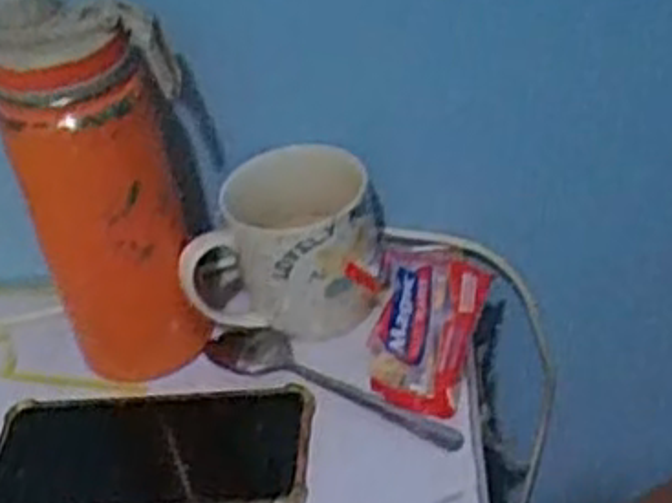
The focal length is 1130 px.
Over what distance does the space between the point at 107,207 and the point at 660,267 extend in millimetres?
377

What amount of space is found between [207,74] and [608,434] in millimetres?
439

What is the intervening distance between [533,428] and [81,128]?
43.4cm

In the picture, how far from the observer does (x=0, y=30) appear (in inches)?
21.14

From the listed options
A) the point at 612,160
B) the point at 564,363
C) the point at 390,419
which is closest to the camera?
the point at 390,419

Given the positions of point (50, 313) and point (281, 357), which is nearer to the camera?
point (281, 357)

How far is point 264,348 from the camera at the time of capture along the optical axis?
26.06 inches

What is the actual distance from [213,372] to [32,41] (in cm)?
20.9

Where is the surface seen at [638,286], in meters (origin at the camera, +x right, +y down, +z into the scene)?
(0.210, 0.024, 0.770)

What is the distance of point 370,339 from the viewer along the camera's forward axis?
635 millimetres

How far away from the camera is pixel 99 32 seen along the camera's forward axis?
21.44 inches

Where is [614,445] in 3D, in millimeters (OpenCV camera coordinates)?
(214, 149, 857)

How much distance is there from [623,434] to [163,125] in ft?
1.497

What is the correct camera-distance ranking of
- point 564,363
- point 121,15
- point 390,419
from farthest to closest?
point 564,363 > point 390,419 > point 121,15

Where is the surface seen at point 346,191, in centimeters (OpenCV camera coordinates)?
(0.7, -3.6, 67.7)

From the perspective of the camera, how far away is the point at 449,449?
0.588m

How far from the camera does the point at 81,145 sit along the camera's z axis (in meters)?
0.569

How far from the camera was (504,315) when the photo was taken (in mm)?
772

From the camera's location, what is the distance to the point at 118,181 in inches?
23.07

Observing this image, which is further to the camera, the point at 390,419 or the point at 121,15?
the point at 390,419

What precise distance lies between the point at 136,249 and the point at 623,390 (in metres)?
0.400

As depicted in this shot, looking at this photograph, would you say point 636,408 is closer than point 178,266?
No

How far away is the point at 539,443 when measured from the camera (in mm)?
849
